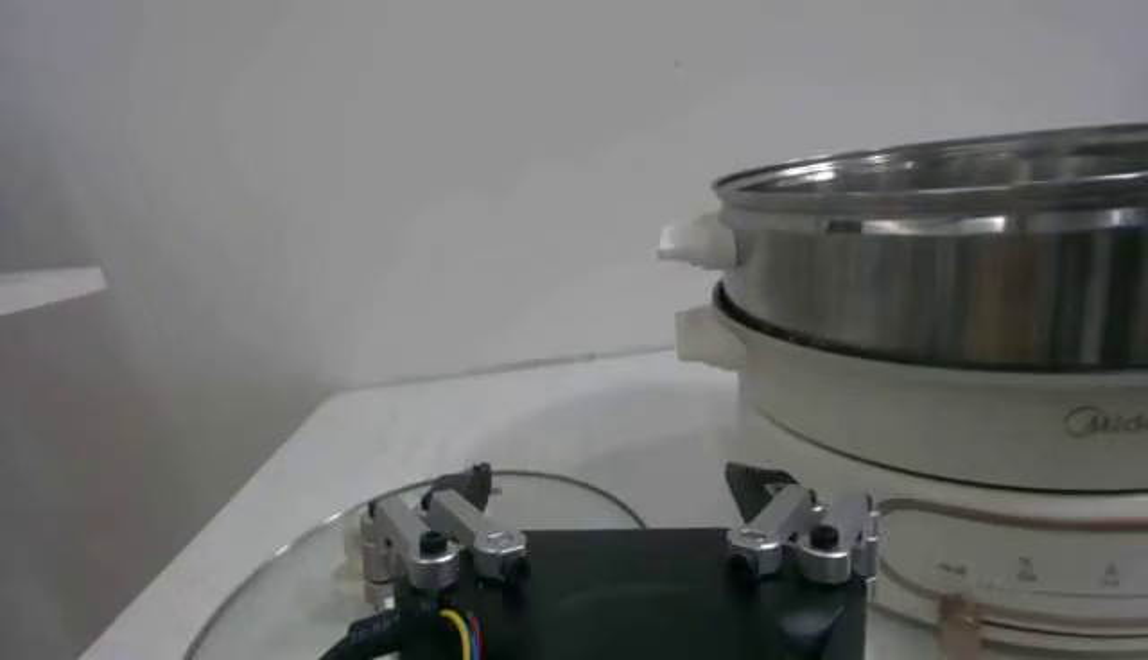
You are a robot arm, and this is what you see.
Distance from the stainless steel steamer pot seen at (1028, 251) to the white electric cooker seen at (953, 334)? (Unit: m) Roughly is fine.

They're about 0.04 m apart.

